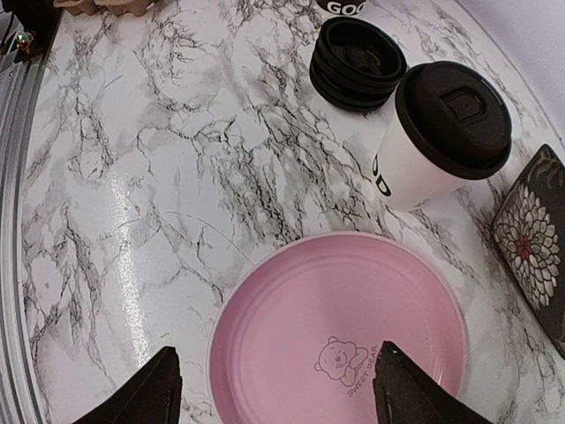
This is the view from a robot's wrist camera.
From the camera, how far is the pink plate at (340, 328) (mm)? Depth: 221 mm.
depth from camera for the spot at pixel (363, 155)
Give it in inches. Roughly 11.0 in from the viewpoint.
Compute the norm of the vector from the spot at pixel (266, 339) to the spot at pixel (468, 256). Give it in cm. approx 20.0 cm
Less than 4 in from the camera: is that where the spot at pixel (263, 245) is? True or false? False
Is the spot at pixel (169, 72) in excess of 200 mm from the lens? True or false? True
